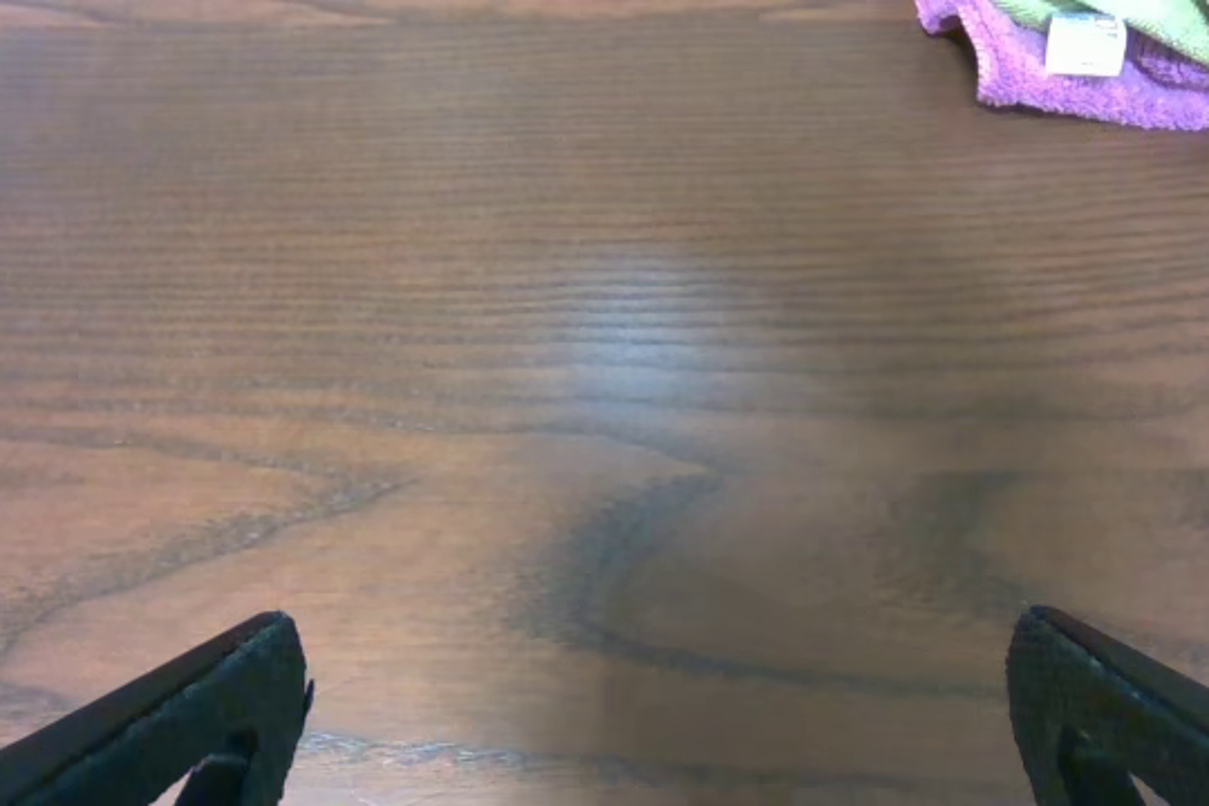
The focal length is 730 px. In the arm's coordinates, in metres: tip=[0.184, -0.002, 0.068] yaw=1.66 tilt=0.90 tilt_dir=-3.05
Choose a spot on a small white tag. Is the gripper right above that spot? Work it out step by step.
Small white tag: at (1086, 41)
Where the gripper would land: (646, 713)
Offset right in the picture ≈ 0.138 m
Offset up in the picture ≈ 0.192 m
Picture right, in the arm's axes = (cos(yaw), sin(yaw)) = (cos(1.66), sin(1.66)) = (-0.089, 0.996)
Picture up, in the arm's axes = (-sin(yaw), cos(yaw)) = (-0.996, -0.089)
Move = offset right × picture right + offset up × picture up = 0.138 × (-0.089, 0.996) + 0.192 × (-0.996, -0.089) = (-0.204, 0.120) m
New position = tip + move = (0.184, -0.002) + (-0.204, 0.120) = (-0.020, 0.118) m
Distance to move = √((-0.204)² + 0.120²) = 0.237 m
Lined up (within 0.02 m)? 0.237 ≥ 0.02, so no
